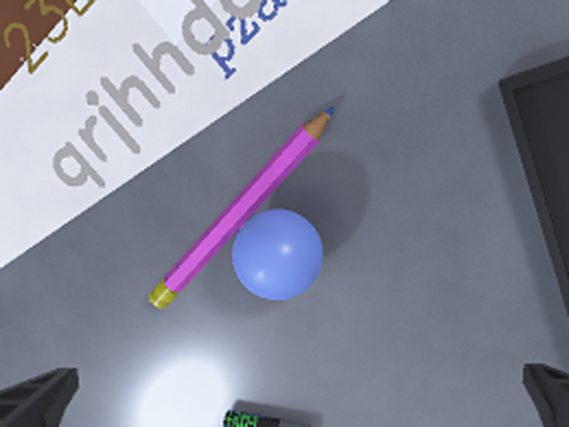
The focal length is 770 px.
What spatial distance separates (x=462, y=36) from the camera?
309 mm

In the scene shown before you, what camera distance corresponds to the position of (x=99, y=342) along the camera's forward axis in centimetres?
40.7

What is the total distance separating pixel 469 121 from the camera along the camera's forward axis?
317 millimetres

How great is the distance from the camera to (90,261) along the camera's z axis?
39.4 cm

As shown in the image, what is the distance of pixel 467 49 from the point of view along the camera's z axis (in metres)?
0.310

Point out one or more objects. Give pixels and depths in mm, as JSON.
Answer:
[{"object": "ball", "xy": [276, 255], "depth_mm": 319}, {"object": "pencil", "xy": [241, 209], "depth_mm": 349}]

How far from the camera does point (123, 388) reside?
0.412 meters

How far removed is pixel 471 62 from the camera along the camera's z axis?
311 millimetres

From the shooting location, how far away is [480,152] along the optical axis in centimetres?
31.9
